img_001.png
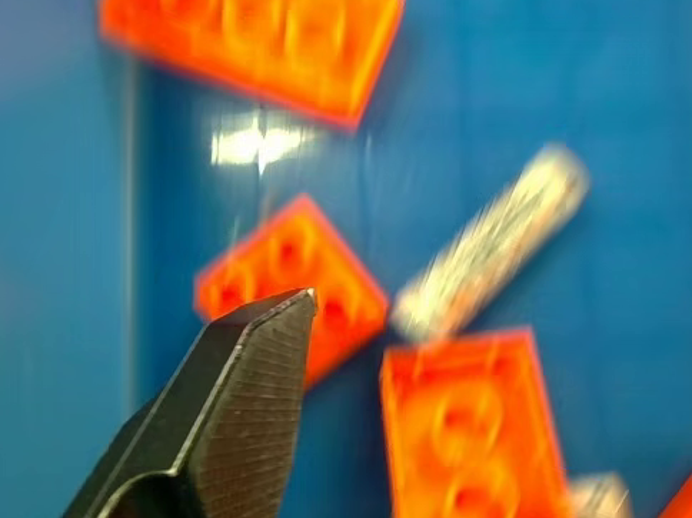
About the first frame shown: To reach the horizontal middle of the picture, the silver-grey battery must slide left.
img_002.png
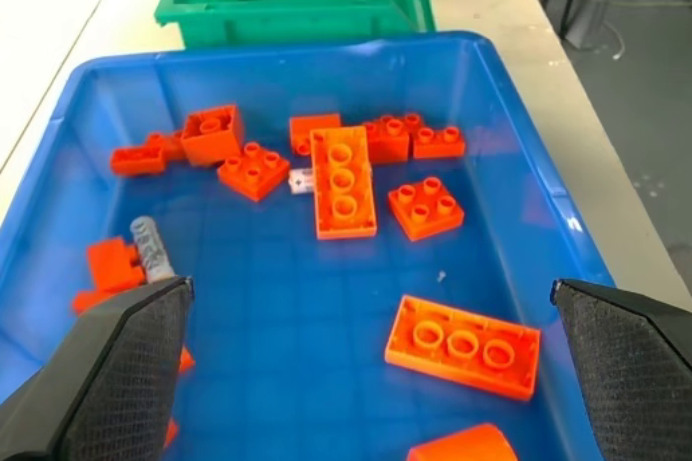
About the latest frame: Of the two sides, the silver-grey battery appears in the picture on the left.
